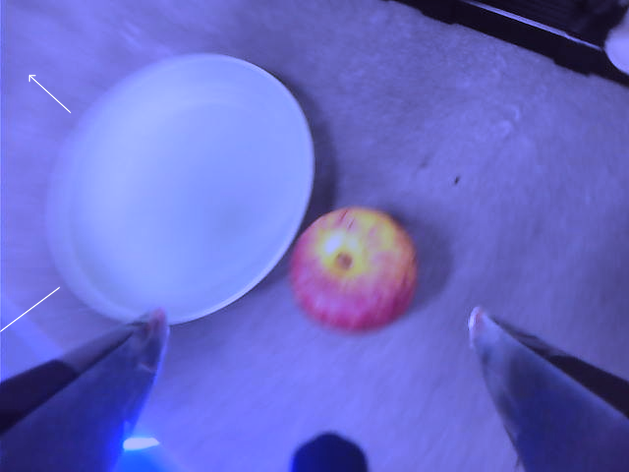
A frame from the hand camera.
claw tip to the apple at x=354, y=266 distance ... 0.100 m
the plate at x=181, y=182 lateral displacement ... left: 0.109 m
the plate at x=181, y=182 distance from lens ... 0.344 m
